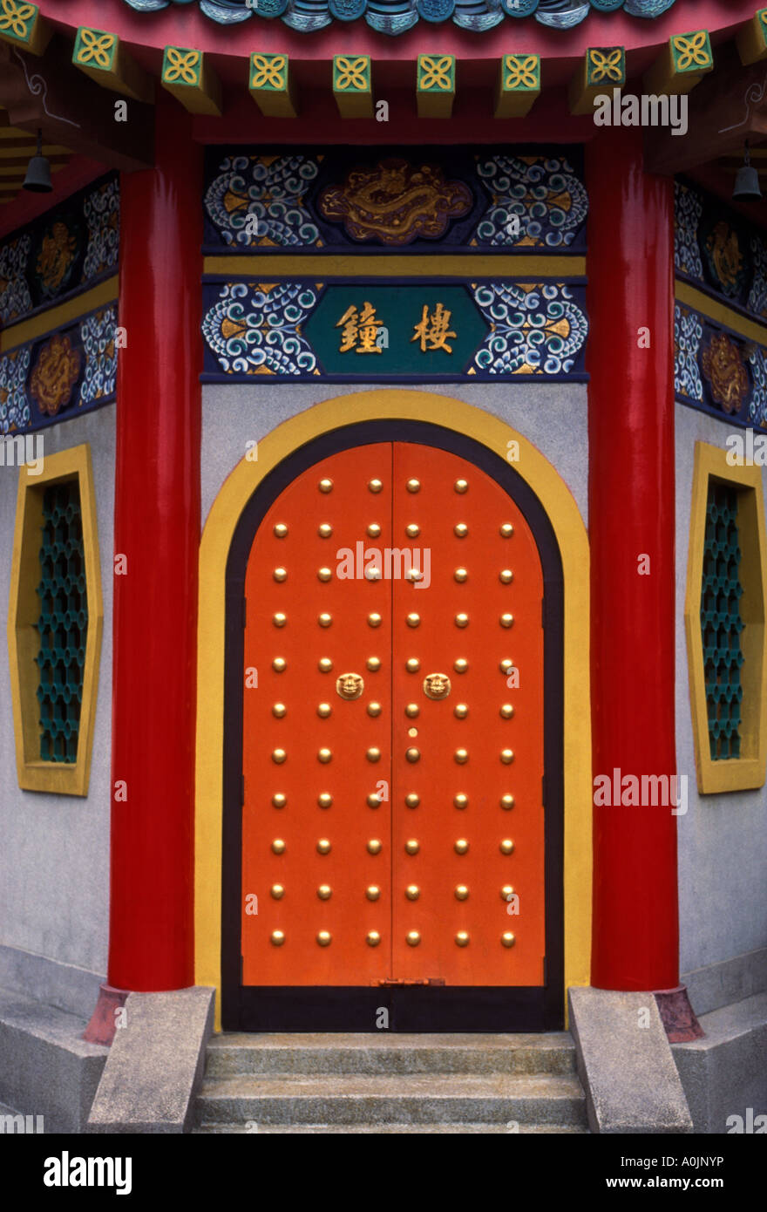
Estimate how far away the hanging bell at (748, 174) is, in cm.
570.3
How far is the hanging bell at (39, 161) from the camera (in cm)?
558.6
